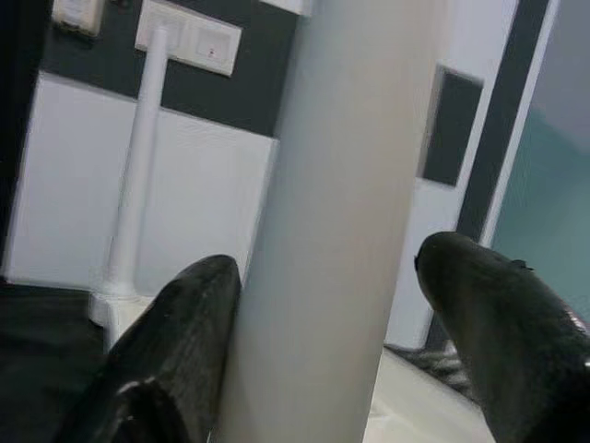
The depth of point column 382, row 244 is 9 cm.
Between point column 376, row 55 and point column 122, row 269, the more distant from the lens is point column 122, row 269.
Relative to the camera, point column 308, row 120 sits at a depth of 9 cm.
